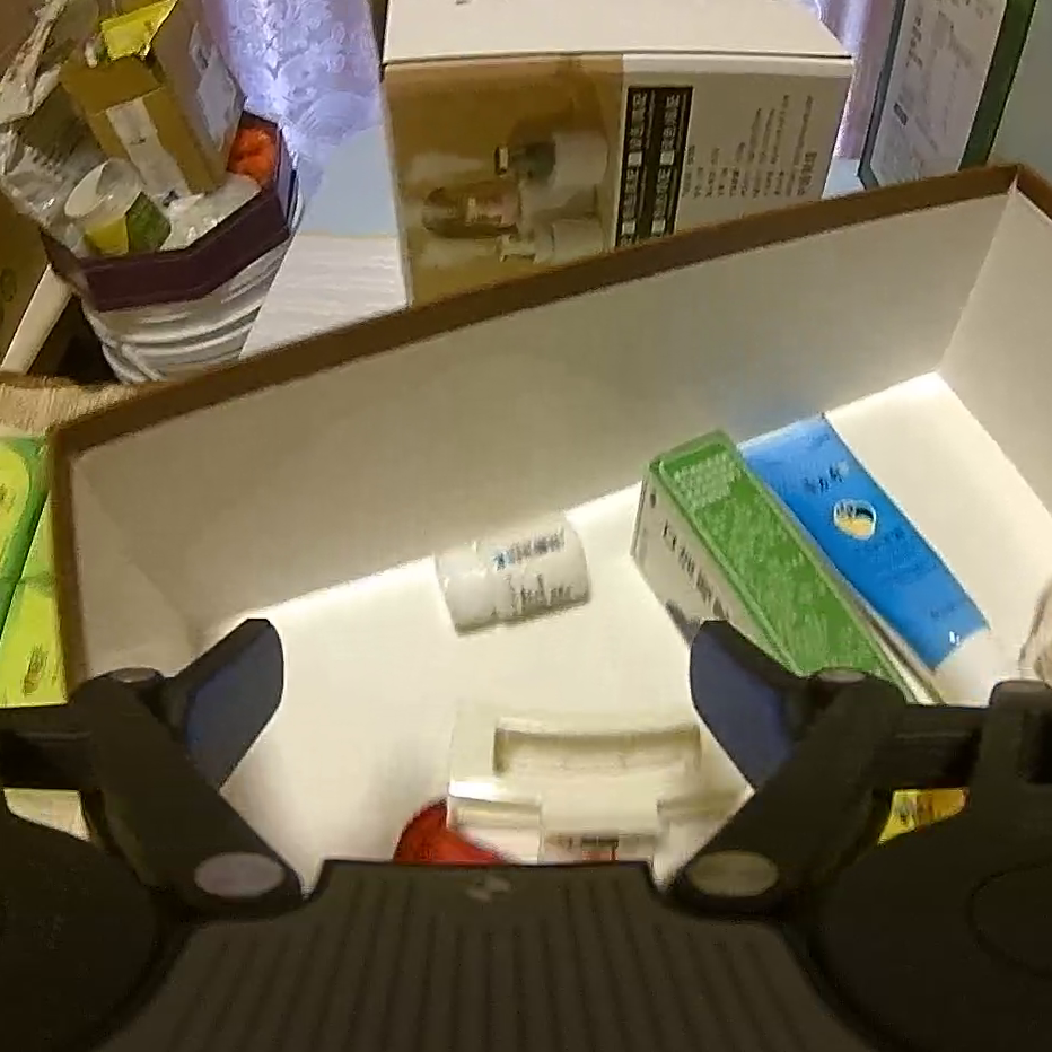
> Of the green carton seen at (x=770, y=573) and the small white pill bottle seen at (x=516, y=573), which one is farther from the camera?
The small white pill bottle
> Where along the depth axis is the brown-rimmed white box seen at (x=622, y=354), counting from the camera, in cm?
25.8 cm
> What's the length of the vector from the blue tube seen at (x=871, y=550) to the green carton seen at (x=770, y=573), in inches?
3.2 in
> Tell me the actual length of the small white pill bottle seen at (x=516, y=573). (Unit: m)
0.049 m
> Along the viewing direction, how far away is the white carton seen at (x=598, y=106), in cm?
29.5 cm
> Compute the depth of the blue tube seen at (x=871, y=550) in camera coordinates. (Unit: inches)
11.2 in
